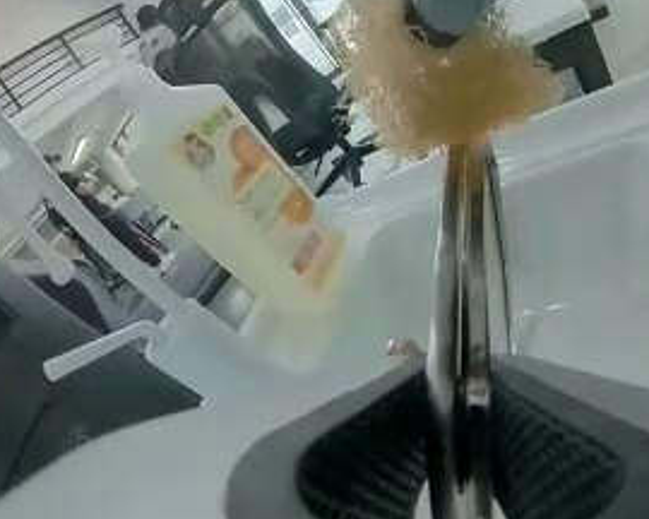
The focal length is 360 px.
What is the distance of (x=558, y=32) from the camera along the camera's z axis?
460 millimetres

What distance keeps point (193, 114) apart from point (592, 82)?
0.682 meters

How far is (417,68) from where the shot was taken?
4.16 inches

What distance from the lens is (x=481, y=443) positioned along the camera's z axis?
0.092 meters

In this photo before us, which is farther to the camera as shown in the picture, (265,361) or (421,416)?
(265,361)

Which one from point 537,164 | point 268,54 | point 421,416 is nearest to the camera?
point 421,416

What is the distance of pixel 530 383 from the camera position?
0.081 metres

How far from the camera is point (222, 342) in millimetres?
289

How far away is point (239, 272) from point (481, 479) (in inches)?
11.66

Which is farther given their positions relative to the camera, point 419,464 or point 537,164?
point 537,164

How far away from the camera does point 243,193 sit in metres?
0.315

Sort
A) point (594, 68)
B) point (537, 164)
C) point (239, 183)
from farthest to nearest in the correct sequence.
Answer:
point (594, 68) > point (239, 183) > point (537, 164)

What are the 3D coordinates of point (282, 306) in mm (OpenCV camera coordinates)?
(-42, 47, 380)

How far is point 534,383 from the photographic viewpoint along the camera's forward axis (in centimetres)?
8.0

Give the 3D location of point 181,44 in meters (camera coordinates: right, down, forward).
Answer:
(-0.594, -0.777, 1.271)

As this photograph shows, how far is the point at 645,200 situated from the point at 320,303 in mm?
294

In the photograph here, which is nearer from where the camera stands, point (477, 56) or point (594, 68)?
point (477, 56)

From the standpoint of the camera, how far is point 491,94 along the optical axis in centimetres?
11.0

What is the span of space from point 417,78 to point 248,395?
0.267 metres

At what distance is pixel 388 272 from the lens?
391 mm

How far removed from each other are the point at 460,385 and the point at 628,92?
295mm

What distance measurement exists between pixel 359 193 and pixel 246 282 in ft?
0.568

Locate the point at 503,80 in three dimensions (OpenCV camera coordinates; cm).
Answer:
(6.2, -6.4, 10.8)
